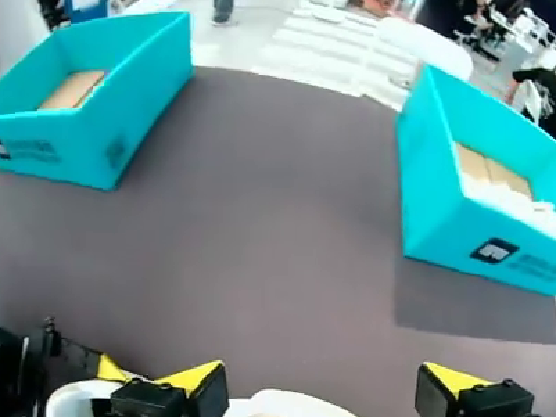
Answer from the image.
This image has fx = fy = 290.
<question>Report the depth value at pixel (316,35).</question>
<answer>Maybe 253.0 centimetres.</answer>
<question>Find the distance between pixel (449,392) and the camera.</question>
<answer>I'd estimate 6.7 centimetres.</answer>
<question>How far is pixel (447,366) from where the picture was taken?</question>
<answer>It's 27.3 centimetres away.</answer>
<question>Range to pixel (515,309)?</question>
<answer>I'd say 32.4 centimetres.</answer>
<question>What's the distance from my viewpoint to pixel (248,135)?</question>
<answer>Around 44.4 centimetres.</answer>
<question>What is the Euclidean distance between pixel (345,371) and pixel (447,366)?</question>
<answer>I'd say 13.6 centimetres.</answer>
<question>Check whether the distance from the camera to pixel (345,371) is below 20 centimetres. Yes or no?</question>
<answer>No.</answer>
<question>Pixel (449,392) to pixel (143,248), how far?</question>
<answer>Just about 34.1 centimetres.</answer>
